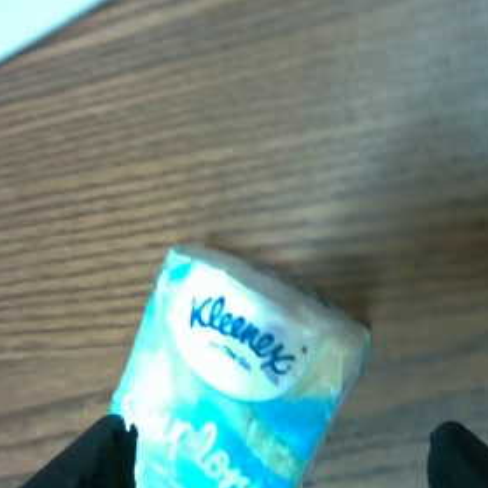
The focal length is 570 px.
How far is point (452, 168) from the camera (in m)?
0.140
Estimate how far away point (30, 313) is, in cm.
18.3
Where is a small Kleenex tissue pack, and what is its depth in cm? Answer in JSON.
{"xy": [245, 362], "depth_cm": 13.0}
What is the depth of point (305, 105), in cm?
15.1
